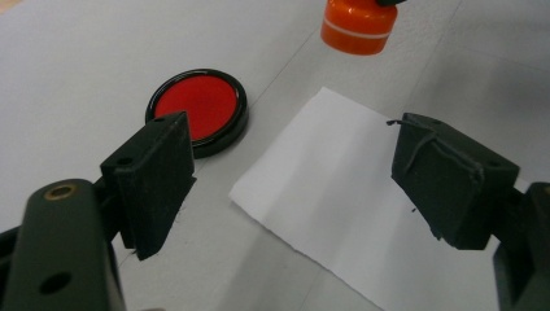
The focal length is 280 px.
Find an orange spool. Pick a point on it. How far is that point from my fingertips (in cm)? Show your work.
Where the fingertips would meet: at (287, 143), depth ≈ 10.8 cm
Orange spool: at (358, 22), depth ≈ 9.6 cm
Ahead = object depth − fingertip depth = 9.6 − 10.8 = -1.2 cm
Right of the fingertips ≈ 2.4 cm
Down from the fingertips ≈ -4.1 cm
Distance = √(ahead² + right² + down²) = √((-1.2)² + 2.4² + (-4.1)²) = 4.9 cm
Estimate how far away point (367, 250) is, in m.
0.145
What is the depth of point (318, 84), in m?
0.205
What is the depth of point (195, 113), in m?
0.186
